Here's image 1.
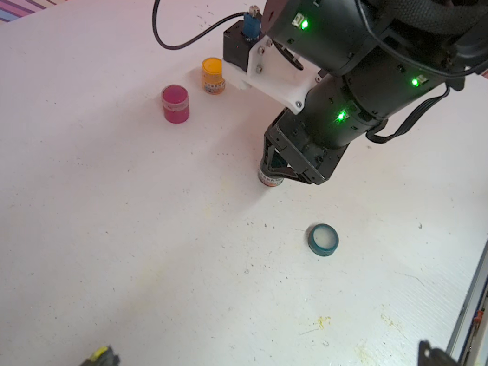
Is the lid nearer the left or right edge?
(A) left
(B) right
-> (B)
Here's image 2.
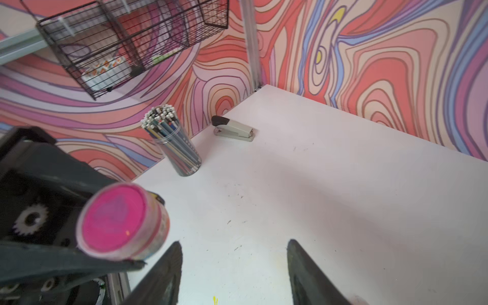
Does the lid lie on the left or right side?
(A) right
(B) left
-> (B)
